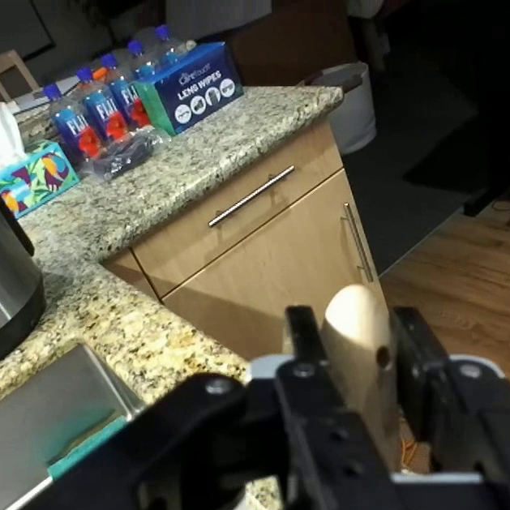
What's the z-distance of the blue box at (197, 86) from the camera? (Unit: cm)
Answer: 120.8 cm
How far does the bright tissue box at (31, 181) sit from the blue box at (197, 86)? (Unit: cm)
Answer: 38.2 cm
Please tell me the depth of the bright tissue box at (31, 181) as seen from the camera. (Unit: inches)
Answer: 45.8 in
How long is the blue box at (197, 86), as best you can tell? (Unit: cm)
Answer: 20.3 cm
